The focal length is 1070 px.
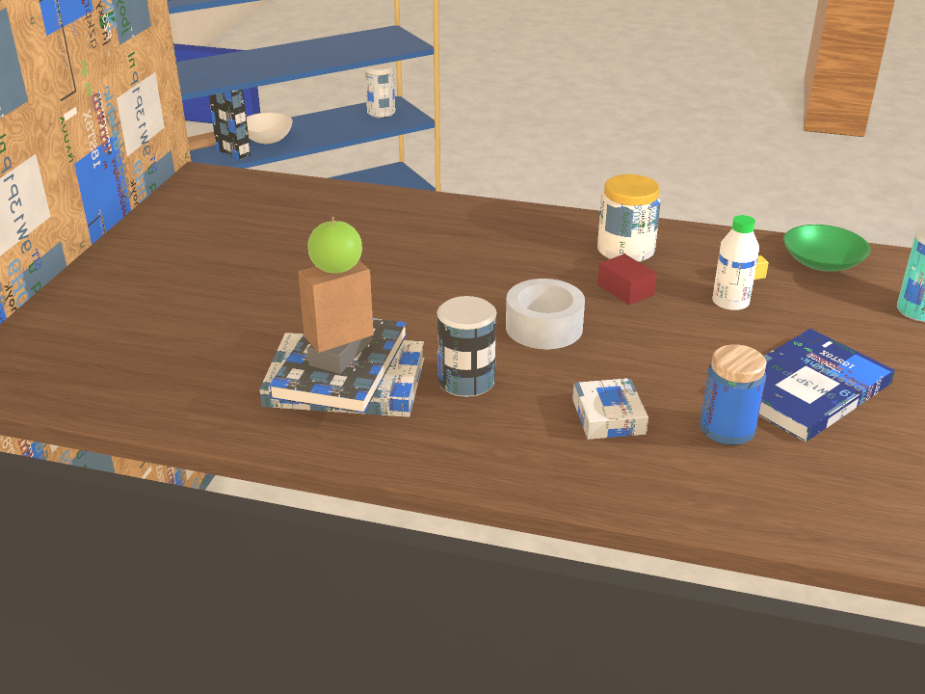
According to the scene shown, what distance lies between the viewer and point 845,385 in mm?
1351

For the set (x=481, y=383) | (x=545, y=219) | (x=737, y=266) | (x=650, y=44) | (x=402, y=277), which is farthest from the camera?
(x=650, y=44)

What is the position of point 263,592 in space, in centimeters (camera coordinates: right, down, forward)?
(-19.8, 24.4, 107.0)

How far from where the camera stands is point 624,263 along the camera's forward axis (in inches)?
61.94

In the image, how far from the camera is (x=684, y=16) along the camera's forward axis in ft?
16.216

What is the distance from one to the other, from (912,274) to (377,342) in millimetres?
748

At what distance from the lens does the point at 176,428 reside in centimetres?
131.0

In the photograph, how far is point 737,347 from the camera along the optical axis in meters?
1.266

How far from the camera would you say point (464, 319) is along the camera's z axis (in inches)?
51.64

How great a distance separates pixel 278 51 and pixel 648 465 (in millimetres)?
1822

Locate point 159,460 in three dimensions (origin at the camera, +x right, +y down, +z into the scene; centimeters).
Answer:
(-36.5, 13.6, 129.2)

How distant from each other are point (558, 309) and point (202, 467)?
1.779ft

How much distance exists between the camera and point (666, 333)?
1487 mm

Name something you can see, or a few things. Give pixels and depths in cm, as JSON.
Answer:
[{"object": "bottle", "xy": [736, 265], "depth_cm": 149.9}]

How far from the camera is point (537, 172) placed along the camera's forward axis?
3.539m

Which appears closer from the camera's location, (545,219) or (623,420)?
(623,420)

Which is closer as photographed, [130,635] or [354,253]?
[130,635]

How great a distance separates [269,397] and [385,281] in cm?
33.5
